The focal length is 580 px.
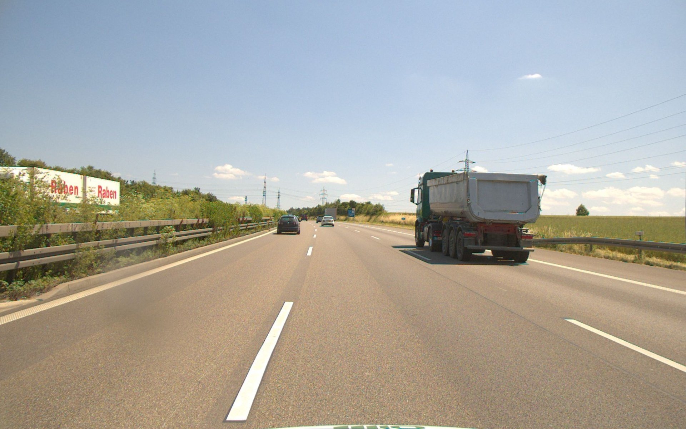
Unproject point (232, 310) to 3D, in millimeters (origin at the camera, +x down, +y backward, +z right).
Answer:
(1500, -9148, -1846)

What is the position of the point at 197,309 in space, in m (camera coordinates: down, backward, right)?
(1.50, -9.28, -2.44)

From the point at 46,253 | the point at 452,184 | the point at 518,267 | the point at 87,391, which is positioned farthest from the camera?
the point at 452,184

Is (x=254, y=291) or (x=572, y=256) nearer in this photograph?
(x=254, y=291)

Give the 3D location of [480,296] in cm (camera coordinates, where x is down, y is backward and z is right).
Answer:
(156, -1097, 251)

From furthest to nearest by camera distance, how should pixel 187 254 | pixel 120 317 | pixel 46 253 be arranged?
pixel 187 254
pixel 46 253
pixel 120 317

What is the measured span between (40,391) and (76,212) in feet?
31.5

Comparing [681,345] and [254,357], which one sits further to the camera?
[681,345]

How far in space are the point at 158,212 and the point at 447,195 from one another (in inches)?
444

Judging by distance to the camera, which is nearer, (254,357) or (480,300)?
(254,357)

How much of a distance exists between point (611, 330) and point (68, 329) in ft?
23.7

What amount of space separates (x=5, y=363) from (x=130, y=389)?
1758mm

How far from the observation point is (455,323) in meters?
8.35

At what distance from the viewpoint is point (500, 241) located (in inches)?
778

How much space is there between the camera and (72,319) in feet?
27.6

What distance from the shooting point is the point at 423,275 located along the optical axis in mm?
14974

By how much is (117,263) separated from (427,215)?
1666 cm

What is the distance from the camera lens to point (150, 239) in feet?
59.3

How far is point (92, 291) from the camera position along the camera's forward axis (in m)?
11.0

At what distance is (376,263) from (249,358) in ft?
41.3

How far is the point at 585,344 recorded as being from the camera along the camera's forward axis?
7.09m

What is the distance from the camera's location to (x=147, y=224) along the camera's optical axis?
60.0 feet

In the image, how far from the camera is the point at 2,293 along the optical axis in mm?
9939
